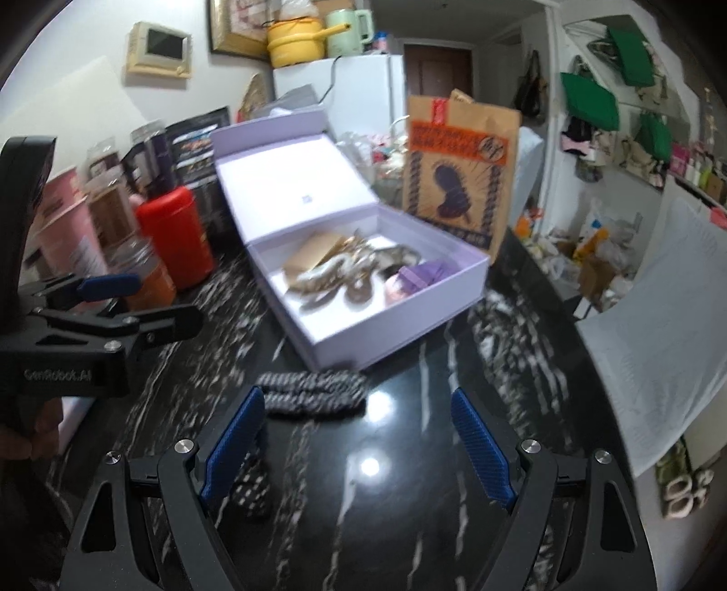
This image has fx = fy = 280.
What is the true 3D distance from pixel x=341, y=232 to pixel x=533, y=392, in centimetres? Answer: About 34.3 centimetres.
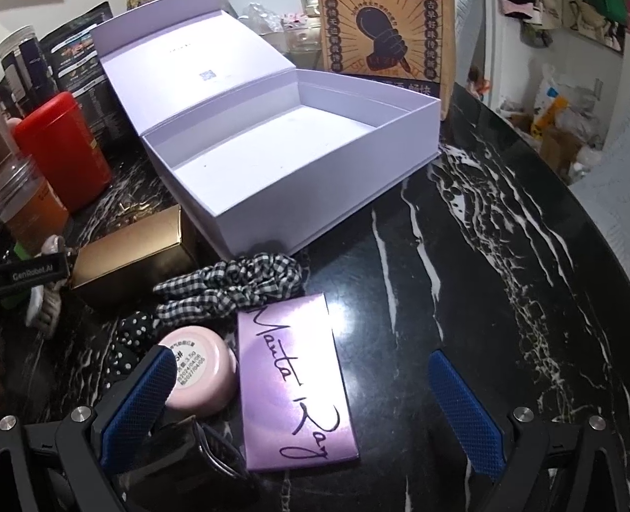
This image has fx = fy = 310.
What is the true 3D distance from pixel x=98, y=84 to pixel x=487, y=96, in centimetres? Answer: About 205.2 centimetres.
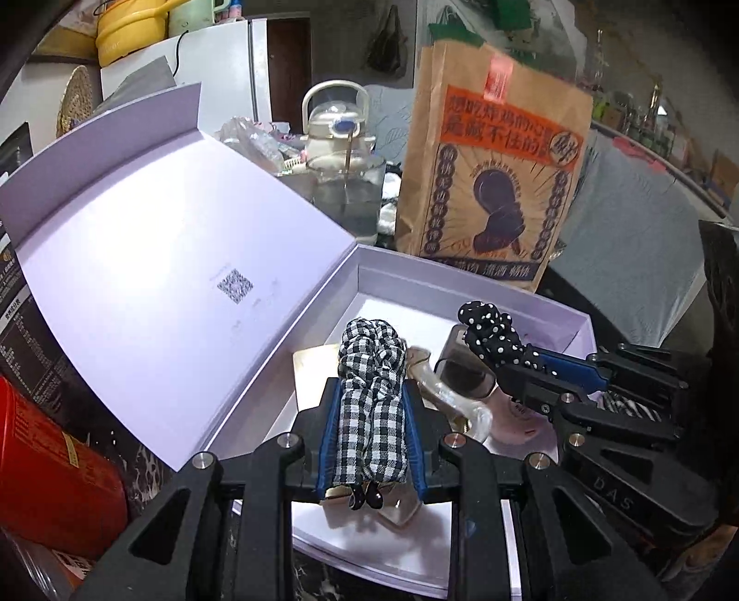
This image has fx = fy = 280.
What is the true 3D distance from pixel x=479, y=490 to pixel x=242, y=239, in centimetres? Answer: About 19.8 centimetres.
